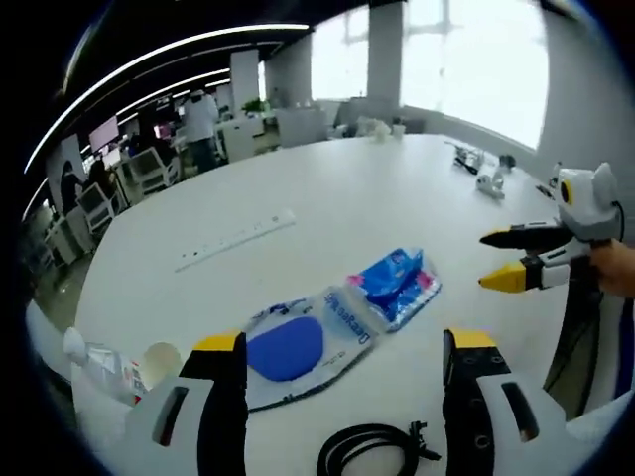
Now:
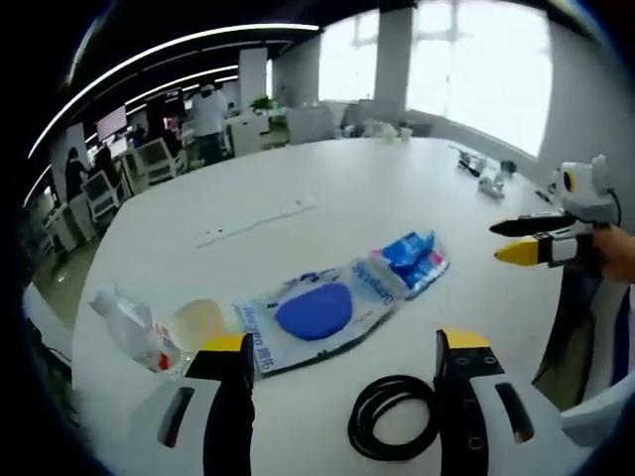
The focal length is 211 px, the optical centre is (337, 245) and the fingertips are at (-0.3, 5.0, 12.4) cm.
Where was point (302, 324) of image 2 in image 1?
[269, 364]
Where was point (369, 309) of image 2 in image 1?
[342, 349]
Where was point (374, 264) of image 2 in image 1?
[350, 294]
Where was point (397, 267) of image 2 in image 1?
[376, 297]
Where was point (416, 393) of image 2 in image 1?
[388, 439]
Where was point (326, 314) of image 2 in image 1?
[295, 353]
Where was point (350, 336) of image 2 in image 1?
[319, 380]
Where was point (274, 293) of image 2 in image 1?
[241, 327]
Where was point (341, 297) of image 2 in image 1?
[312, 334]
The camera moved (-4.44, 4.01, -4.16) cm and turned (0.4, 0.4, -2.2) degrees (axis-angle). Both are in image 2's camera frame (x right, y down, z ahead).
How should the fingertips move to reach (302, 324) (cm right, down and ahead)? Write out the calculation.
In image 1: (269, 364)
Lens distortion: too large to triangulate
Depth ≈ 25.5 cm
Right of the camera ≈ -4.6 cm
Down from the camera ≈ 10.2 cm
From the fingertips = (right, down, depth) − fingertips = (-4.6, 10.2, 25.5) − (-0.3, 5.0, 12.4) = (-4.3, 5.2, 13.1) cm
Between the fingers? no
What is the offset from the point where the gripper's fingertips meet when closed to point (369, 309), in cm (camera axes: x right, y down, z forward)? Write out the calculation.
In image 1: (342, 349)
Lens distortion: too large to triangulate
Depth ≈ 27.8 cm
Right of the camera ≈ 4.3 cm
Down from the camera ≈ 8.9 cm
From the fingertips = (right, down, depth) − fingertips = (4.3, 8.9, 27.8) − (-0.3, 5.0, 12.4) = (4.6, 3.9, 15.4) cm
Between the fingers? no
